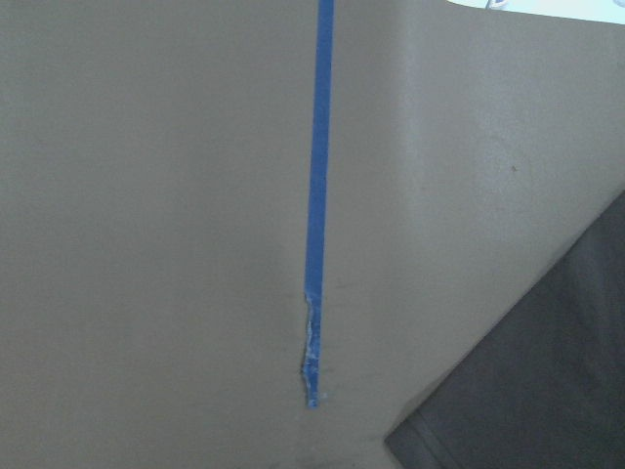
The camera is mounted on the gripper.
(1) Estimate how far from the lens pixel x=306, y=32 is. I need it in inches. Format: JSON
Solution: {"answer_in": 11.4}
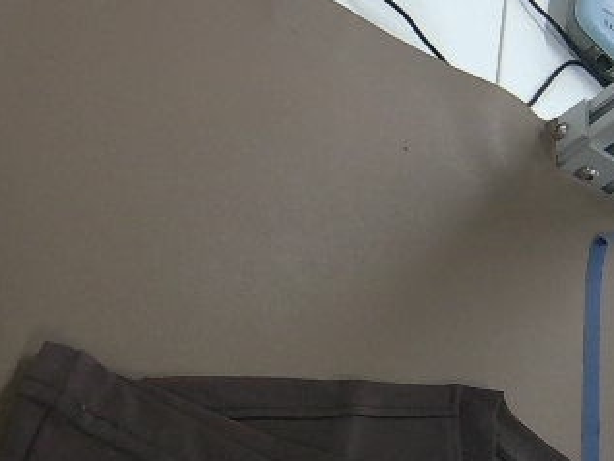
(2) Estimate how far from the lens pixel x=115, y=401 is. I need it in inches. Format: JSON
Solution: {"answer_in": 11.8}
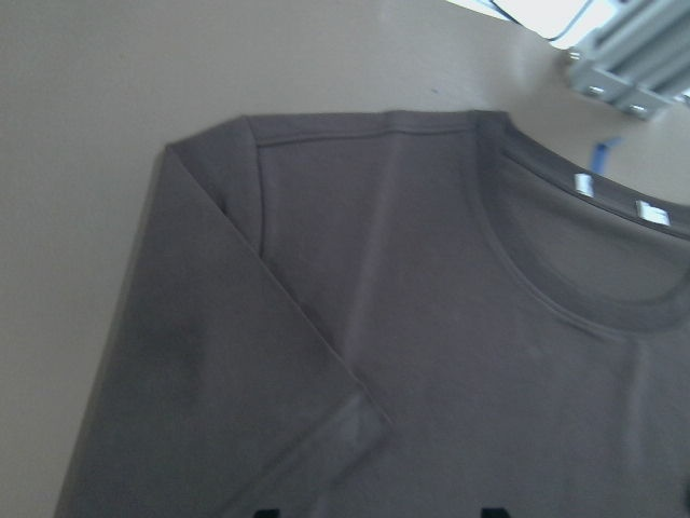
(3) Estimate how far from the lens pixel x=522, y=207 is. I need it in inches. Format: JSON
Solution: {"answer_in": 11.6}
